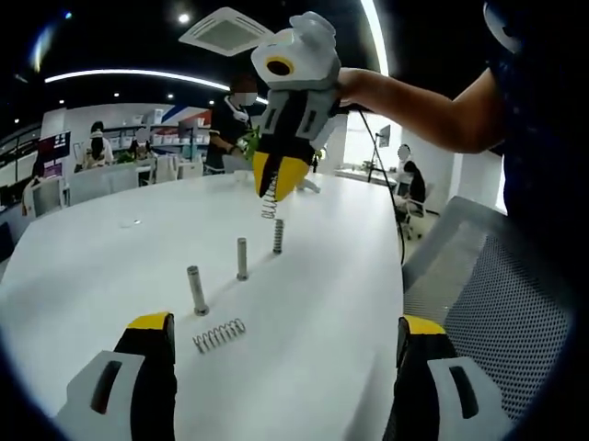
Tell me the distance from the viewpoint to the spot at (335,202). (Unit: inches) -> Estimated at 30.4in.
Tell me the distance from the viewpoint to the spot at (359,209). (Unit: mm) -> Its depth is about 706mm.
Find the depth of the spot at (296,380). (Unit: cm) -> It's about 12.4cm away.
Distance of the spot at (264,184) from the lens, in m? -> Somewhere near 0.203m.
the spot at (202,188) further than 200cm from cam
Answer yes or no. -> No
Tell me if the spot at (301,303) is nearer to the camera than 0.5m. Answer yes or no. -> Yes
